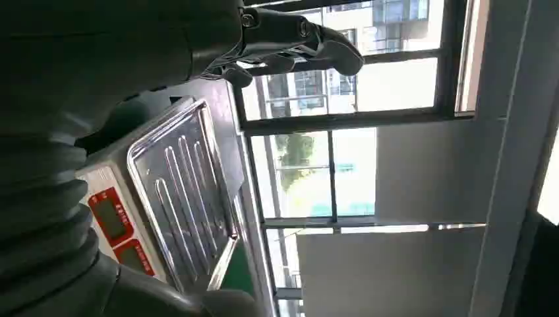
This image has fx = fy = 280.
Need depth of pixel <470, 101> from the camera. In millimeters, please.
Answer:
Looks like 2869 millimeters.
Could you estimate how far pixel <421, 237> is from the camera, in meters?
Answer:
About 3.359 meters.
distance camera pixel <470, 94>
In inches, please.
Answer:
That's 112.0 inches.
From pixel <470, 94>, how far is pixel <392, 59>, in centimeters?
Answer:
Roughly 85.8 centimeters.
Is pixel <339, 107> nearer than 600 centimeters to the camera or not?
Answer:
Yes.
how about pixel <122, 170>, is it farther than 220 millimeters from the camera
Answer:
Yes.
